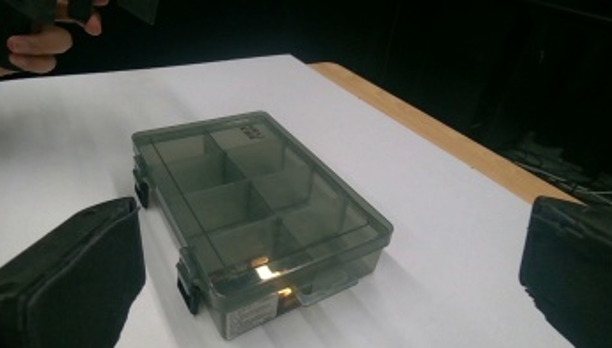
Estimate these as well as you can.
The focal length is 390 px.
Seen from the camera, the box at 263,212 lies at a depth of 291 mm.
Point 178,38 sits 751 mm from the camera.
Along the camera's viewing axis, point 421,142 is 481 mm out.
Along the camera's viewing axis, point 435,36 is 1488 mm out.
In camera coordinates, point 424,54 has a depth of 1546 mm.
